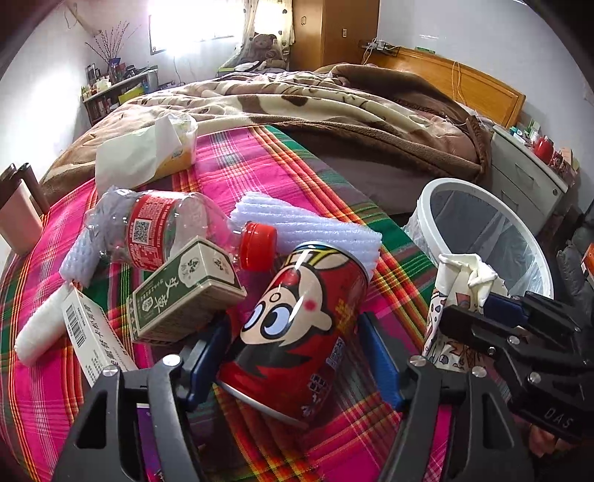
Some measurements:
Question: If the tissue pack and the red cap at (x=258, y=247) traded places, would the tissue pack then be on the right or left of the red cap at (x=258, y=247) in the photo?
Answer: right

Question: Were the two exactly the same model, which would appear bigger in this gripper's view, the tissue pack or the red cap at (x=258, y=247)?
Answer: the red cap

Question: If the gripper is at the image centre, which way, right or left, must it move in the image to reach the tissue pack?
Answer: left

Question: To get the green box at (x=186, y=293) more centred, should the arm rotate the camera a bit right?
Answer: no

